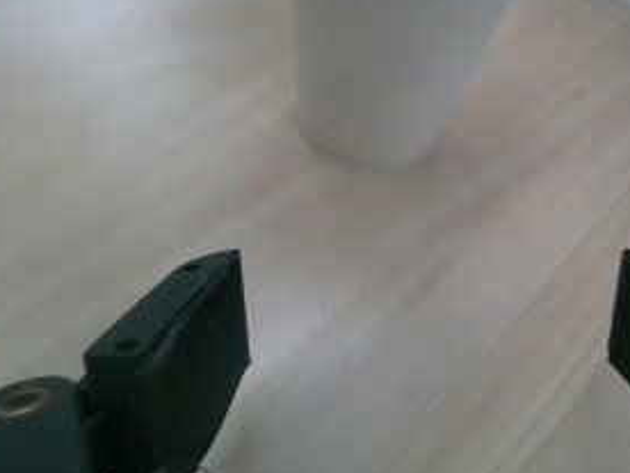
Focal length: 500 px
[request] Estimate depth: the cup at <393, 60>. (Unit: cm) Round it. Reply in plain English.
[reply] Along the camera's viewing axis, the cup at <393, 60> is 14 cm out.
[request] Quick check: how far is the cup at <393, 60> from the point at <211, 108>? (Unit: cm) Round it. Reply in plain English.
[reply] Between the cup at <393, 60> and the point at <211, 108>, the distance is 8 cm.
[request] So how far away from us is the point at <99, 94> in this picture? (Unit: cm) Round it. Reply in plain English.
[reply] From where the picture was taken, the point at <99, 94> is about 19 cm away.
